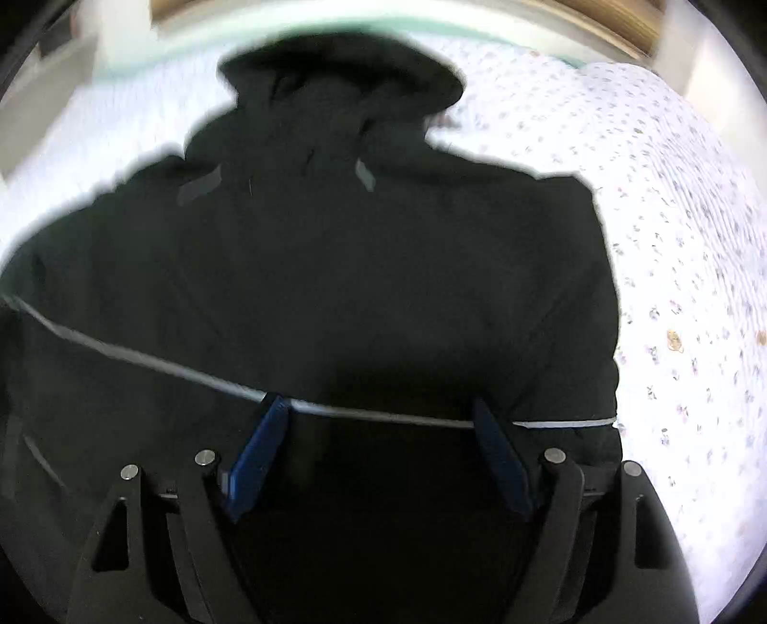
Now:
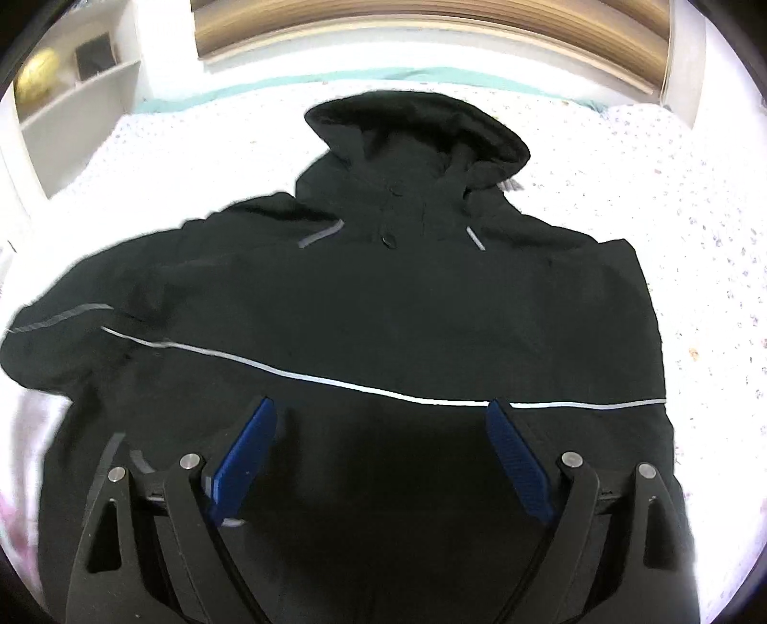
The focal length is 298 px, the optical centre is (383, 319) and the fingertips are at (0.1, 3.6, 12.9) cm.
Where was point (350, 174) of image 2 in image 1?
[245, 121]
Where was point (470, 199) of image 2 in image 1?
[370, 132]
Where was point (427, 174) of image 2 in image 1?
[332, 112]
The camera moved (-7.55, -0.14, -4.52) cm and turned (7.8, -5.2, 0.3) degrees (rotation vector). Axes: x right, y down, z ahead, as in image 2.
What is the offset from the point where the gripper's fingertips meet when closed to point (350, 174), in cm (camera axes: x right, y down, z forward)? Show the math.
Match in image 1: (245, 121)
Lens distortion: too large to triangulate
Estimated depth ≈ 29.2 cm
Right of the camera ≈ -3.6 cm
Down from the camera ≈ -15.6 cm
From the fingertips = (right, down, depth) − fingertips = (-3.6, -15.6, 29.2) − (0.1, 3.6, 12.9) = (-3.7, -19.2, 16.3) cm
Between the fingers? no
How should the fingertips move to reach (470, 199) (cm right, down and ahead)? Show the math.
Match in image 1: (370, 132)
Lens distortion: too large to triangulate
Estimated depth ≈ 27.8 cm
Right of the camera ≈ 8.9 cm
Down from the camera ≈ -12.3 cm
From the fingertips = (right, down, depth) − fingertips = (8.9, -12.3, 27.8) − (0.1, 3.6, 12.9) = (8.8, -15.9, 14.9) cm
Between the fingers? no
